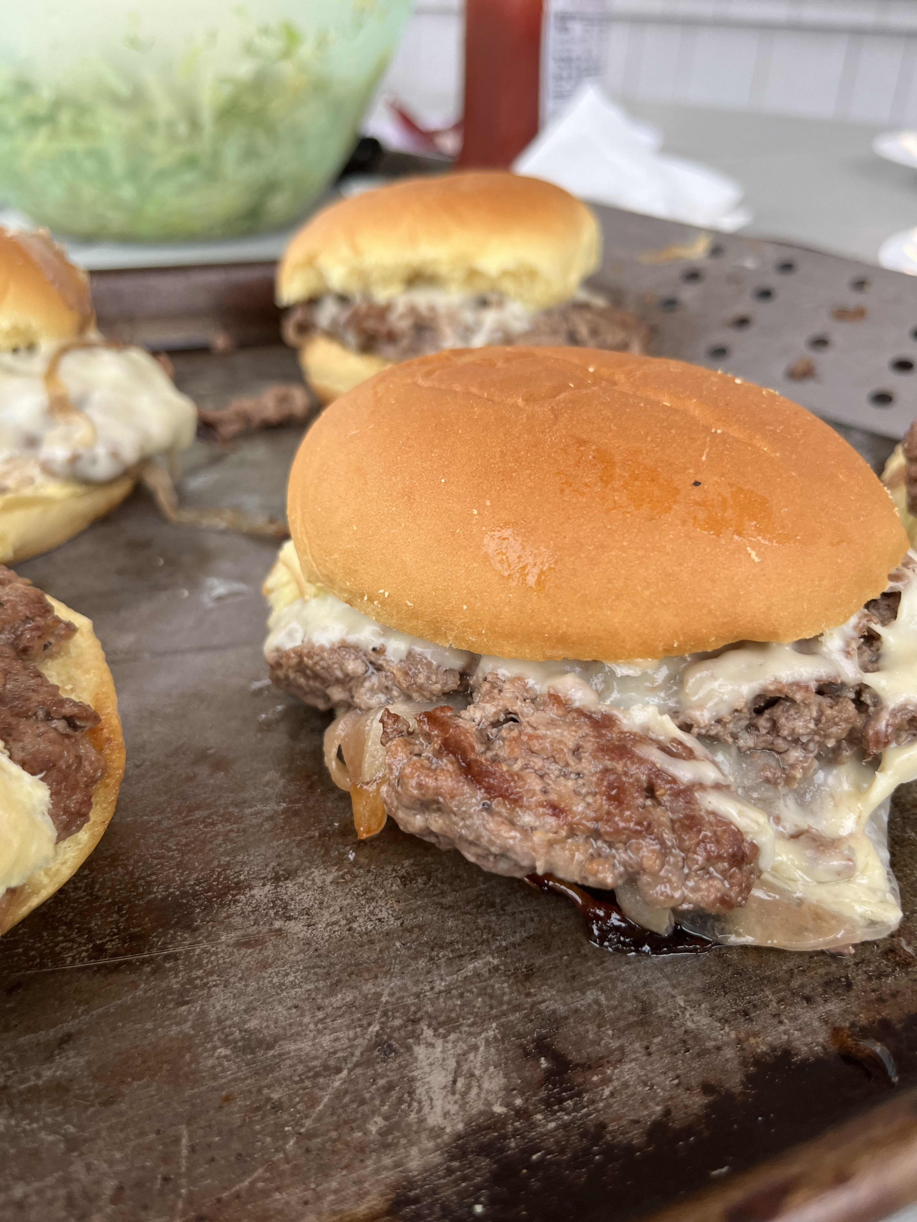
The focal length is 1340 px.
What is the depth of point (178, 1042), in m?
0.228
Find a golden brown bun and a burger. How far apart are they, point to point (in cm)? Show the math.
Golden brown bun: pixel (446, 241), depth ≈ 38.2 cm
Burger: pixel (443, 278), depth ≈ 39.3 cm
Offset in the image plane ≈ 0.8 cm
Depth offset = 39.3 − 38.2 = 1.1 cm
Distance = √(offset in the image plane² + depth offset²) = √(0.8² + 1.1²) = 1.4 cm
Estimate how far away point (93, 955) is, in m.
0.240
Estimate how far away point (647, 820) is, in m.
0.236
